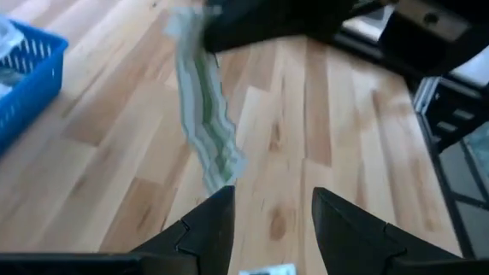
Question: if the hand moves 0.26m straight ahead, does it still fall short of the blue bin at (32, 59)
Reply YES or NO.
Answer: NO

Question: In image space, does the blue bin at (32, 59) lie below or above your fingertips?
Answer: In the frame, the blue bin at (32, 59) is above the fingertips.

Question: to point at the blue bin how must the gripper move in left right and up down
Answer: Move 0.233m left and 0.053m up.

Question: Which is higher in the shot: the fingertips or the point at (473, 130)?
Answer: In the shot, the point at (473, 130) appears higher than the fingertips.

